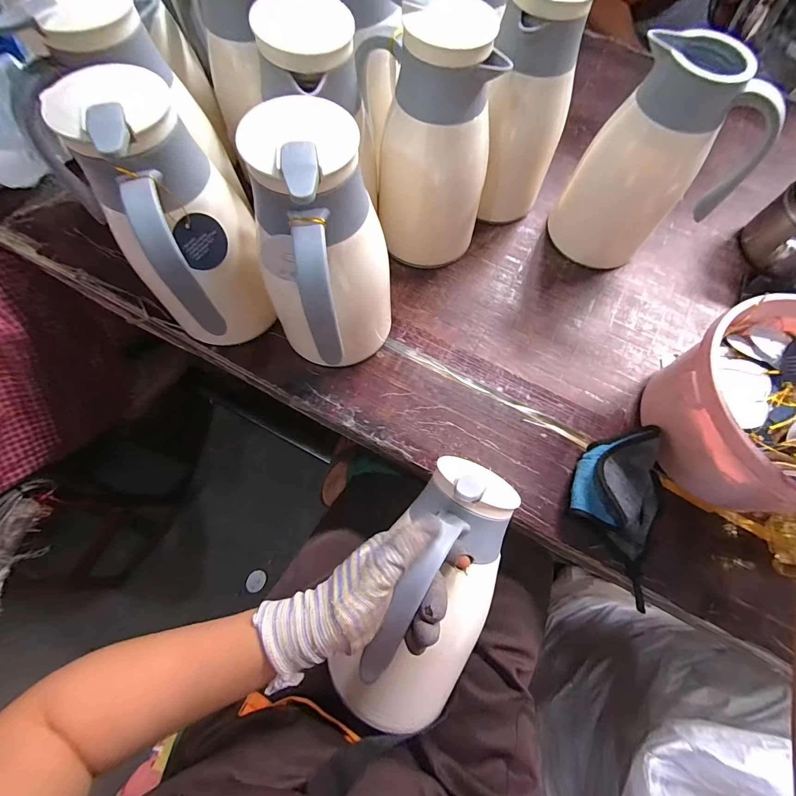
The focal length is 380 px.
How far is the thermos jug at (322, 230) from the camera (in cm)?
37.4
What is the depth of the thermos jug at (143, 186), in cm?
36.6
